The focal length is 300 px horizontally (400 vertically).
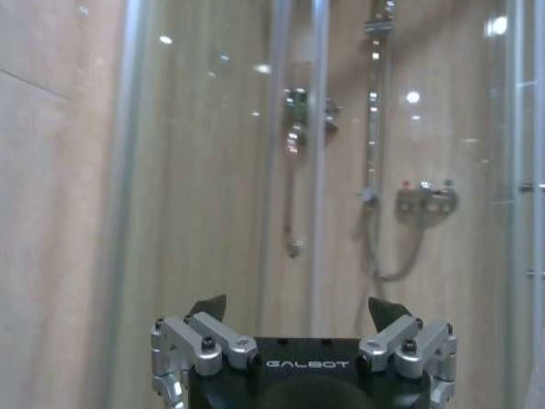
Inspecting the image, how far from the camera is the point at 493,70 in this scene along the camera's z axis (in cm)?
102.6

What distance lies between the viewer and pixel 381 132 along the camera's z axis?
1.19 metres

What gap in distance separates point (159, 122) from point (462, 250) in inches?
40.13

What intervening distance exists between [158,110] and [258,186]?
431 mm

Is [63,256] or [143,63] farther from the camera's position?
[143,63]

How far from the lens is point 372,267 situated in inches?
45.31

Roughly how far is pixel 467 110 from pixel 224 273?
96.7 cm

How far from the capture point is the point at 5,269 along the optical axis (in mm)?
509

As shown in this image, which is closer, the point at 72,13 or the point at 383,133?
the point at 72,13

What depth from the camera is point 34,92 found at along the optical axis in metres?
0.54

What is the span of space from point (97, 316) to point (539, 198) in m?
0.93

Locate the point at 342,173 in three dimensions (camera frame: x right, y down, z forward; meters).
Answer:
(0.299, -0.100, 1.249)

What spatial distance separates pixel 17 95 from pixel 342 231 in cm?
103.1

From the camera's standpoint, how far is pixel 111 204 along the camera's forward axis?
624 millimetres

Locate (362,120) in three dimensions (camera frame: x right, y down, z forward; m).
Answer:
(0.375, -0.264, 1.228)

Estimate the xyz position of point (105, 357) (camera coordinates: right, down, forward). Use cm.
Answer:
(-33.1, 22.8, 60.6)

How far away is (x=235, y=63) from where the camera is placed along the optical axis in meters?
1.01

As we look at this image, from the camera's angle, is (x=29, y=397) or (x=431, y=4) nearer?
(x=29, y=397)

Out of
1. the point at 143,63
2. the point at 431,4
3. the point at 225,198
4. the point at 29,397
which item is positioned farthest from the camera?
the point at 431,4

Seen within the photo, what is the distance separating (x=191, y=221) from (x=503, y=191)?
977mm

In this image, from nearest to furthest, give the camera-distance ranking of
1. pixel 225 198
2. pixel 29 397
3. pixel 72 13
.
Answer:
1. pixel 29 397
2. pixel 72 13
3. pixel 225 198

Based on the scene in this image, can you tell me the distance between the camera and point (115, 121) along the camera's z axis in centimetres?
64.0

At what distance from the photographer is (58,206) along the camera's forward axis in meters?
0.57
